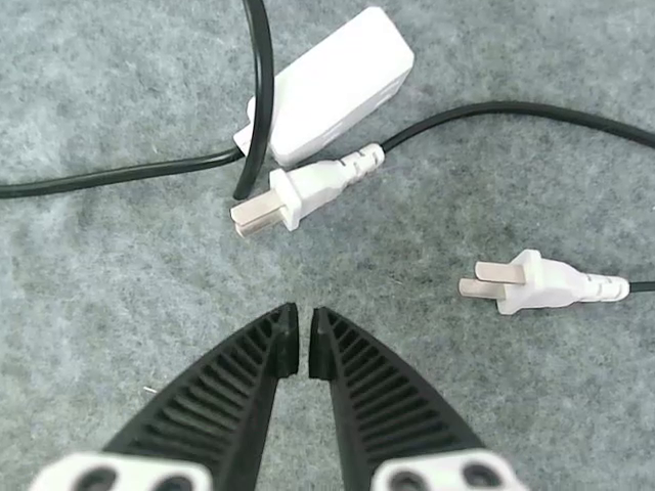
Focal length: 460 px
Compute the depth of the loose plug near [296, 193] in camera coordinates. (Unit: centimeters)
About 13.8 cm.
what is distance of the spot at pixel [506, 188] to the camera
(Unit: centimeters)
About 16.0 cm.
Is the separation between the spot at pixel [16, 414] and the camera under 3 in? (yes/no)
No.
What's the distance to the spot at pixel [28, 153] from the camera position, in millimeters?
About 158 mm.
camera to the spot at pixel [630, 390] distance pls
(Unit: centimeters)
About 15.9 cm.
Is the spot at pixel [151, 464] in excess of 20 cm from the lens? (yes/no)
No.
